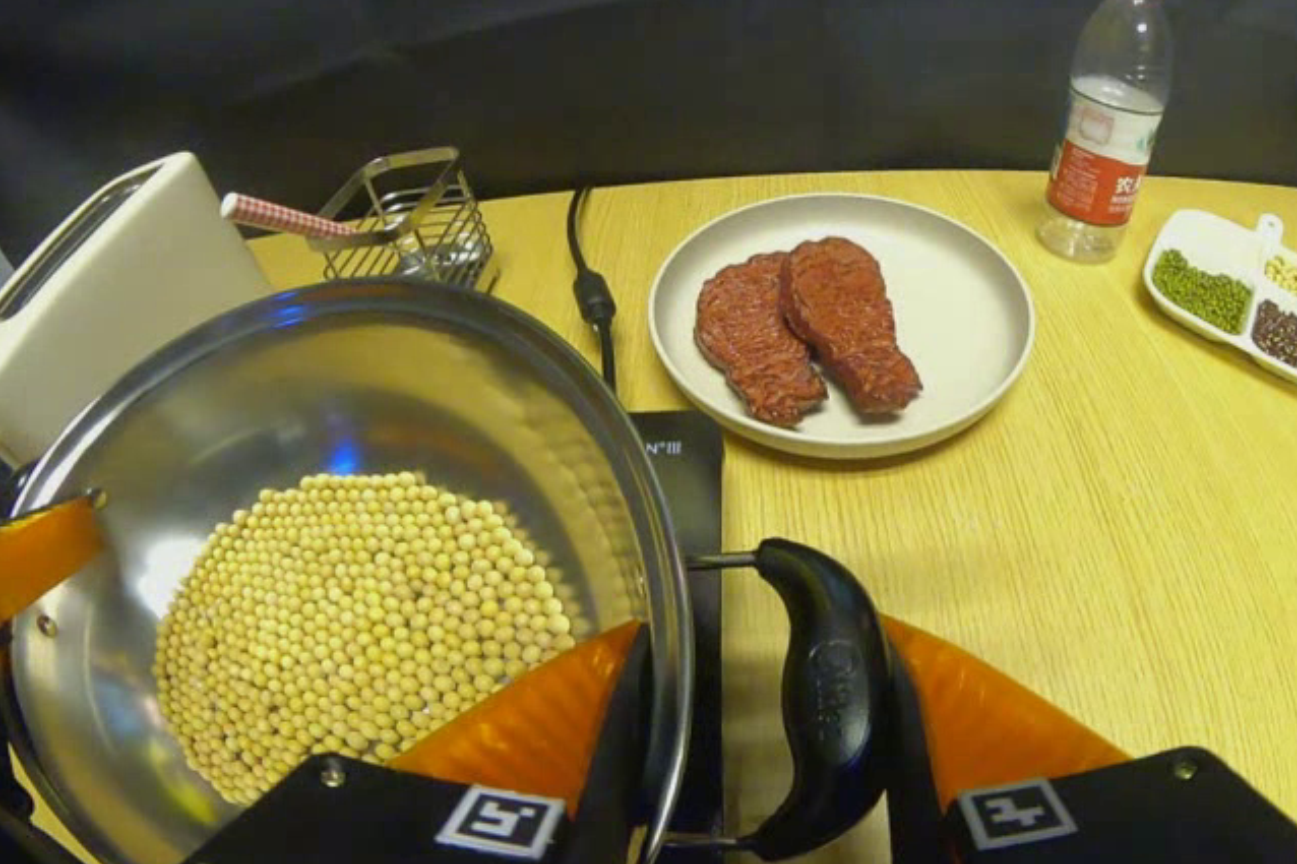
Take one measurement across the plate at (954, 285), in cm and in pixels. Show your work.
Physical size: about 20.8 cm
Opposite edges: (651, 326), (1033, 326)
Size in pixels = 1033 - 651 = 382 px
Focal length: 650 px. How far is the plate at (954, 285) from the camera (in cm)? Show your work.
Distance from the camera = focal length * physical size / size in pixels = 650 * 20.8 / 382 = 35.4 cm
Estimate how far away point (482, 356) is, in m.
0.199
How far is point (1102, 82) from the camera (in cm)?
31.1
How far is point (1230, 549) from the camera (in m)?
0.236
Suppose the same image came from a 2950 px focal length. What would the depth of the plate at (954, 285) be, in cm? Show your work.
Distance from the camera = focal length * physical size / size in pixels = 2950 * 20.8 / 382 = 160.6 cm
